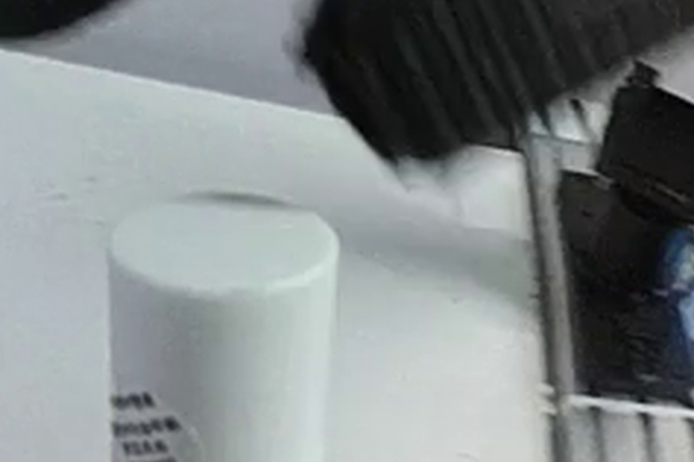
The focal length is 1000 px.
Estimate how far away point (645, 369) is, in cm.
50.7
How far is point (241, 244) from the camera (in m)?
0.069
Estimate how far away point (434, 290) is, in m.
0.575
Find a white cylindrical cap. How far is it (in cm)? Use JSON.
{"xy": [224, 279], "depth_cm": 6.4}
